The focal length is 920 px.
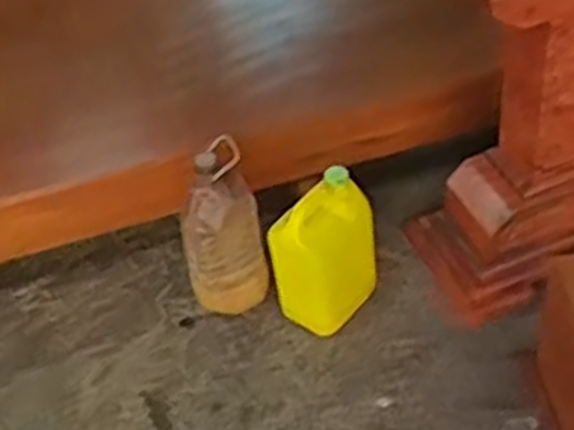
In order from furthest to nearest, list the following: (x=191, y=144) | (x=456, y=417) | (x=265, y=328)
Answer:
1. (x=191, y=144)
2. (x=265, y=328)
3. (x=456, y=417)

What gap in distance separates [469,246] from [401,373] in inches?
11.65

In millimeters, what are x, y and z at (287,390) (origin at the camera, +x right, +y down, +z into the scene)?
(1, 327, 1704)

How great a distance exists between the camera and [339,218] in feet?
5.427

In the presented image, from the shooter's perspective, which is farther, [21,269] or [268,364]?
[21,269]

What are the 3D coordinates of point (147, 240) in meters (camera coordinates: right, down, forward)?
(-0.307, 0.057, 2.049)

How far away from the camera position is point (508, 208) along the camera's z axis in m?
1.760

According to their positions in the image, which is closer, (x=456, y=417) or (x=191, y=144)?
(x=456, y=417)

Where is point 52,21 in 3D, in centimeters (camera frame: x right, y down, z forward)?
(-56.0, -46.1, 226.2)

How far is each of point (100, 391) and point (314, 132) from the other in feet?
2.284

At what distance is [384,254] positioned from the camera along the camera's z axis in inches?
76.19

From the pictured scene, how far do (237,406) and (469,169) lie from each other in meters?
0.651

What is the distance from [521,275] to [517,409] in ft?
0.941

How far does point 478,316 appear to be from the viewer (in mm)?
1782

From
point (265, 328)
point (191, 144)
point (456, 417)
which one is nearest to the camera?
point (456, 417)

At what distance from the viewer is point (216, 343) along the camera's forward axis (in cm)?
180.5

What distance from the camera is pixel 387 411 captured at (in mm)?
1653

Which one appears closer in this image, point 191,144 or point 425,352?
point 425,352

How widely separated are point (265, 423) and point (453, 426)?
34.2 cm

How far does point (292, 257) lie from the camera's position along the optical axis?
1.657 meters

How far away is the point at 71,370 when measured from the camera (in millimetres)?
1801

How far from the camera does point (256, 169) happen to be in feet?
6.611

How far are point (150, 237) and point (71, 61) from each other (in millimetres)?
460
